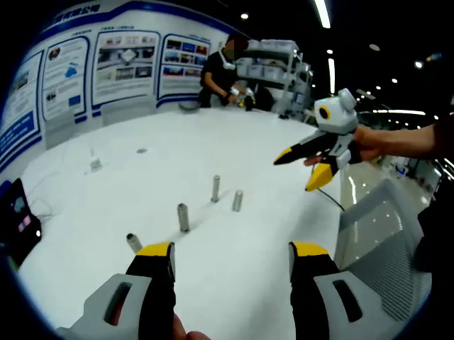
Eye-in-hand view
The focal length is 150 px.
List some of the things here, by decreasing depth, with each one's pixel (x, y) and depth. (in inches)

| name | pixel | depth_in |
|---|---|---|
| white storage bin | [242, 69] | 90.0 |
| white storage bin | [253, 71] | 86.3 |
| white storage bin | [272, 73] | 79.2 |
| wall poster | [183, 59] | 70.8 |
| gray mesh chair | [115, 112] | 28.1 |
| metal cylinder | [215, 197] | 11.5 |
| metal cylinder | [237, 203] | 11.3 |
| metal cylinder | [182, 210] | 7.9 |
| metal cylinder | [133, 240] | 5.5 |

